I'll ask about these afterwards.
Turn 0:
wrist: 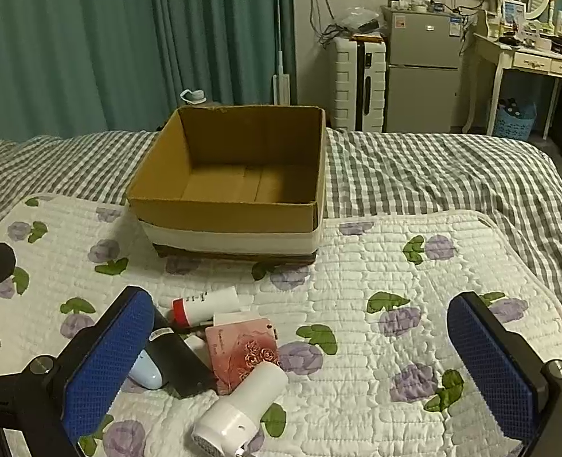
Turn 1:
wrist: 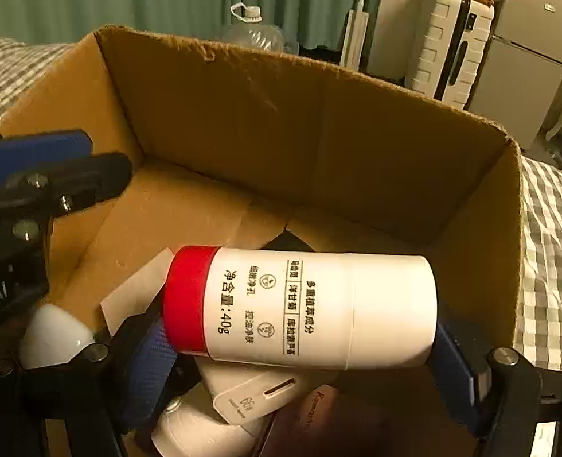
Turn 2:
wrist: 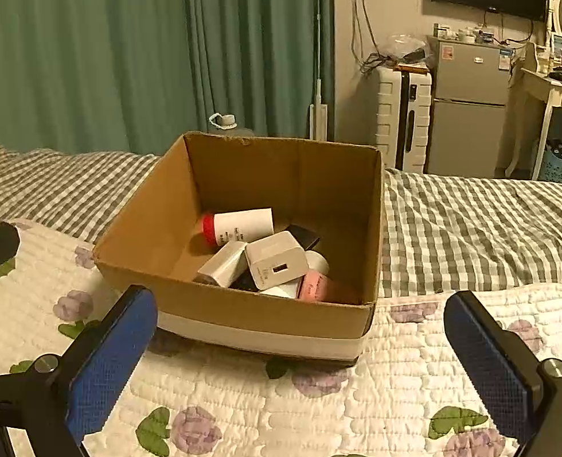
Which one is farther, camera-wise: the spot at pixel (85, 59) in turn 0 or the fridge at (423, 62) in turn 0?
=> fridge at (423, 62) in turn 0
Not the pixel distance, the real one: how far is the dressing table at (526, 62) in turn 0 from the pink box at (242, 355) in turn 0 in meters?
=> 2.02
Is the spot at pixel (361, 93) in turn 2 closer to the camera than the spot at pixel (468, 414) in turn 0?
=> no
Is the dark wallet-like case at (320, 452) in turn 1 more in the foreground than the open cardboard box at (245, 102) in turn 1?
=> yes
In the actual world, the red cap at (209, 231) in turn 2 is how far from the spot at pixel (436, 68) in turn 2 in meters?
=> 1.54
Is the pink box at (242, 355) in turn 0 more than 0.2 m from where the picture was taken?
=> yes
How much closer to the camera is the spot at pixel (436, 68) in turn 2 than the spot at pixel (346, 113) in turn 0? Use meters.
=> 0.40
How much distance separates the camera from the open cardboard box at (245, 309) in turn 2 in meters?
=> 0.24
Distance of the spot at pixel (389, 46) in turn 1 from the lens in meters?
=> 1.70
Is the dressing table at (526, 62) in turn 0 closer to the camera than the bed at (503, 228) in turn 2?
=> no
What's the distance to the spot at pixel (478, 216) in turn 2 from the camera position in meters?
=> 0.42
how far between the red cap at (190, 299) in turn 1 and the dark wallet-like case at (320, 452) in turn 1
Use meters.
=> 0.10
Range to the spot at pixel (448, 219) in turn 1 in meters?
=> 0.17
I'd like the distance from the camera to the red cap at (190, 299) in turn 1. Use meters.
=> 0.09
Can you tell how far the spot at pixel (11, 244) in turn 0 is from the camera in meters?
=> 0.42
